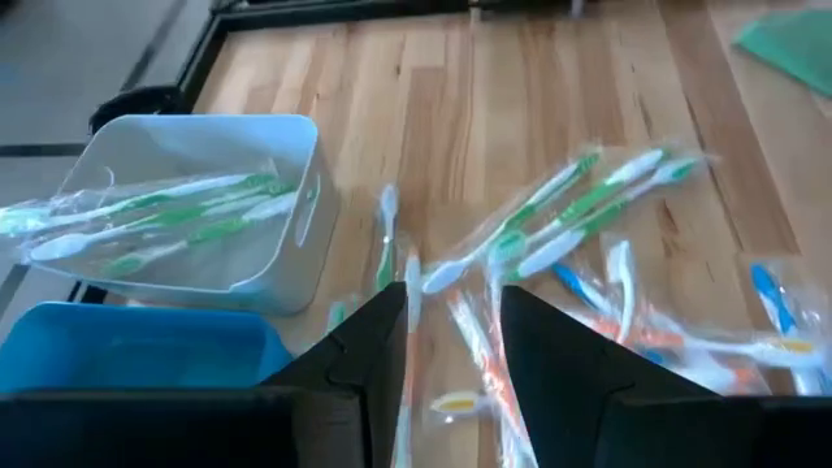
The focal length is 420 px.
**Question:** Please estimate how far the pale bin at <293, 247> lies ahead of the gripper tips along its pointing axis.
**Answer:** Around 167 mm to go.

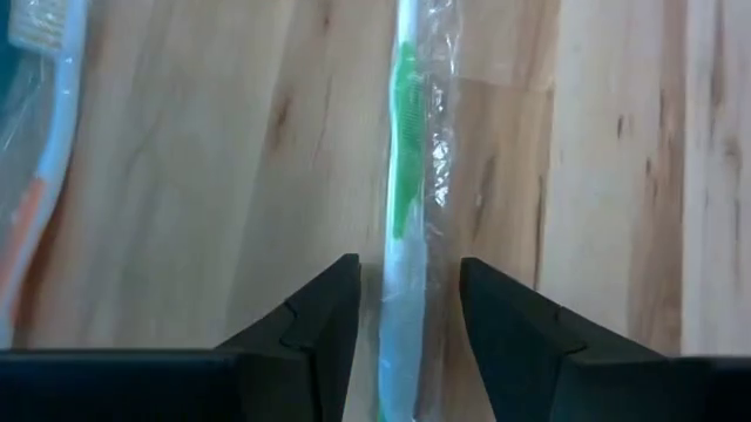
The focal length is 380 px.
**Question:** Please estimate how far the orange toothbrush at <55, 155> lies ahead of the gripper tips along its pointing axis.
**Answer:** Around 10 mm to go.

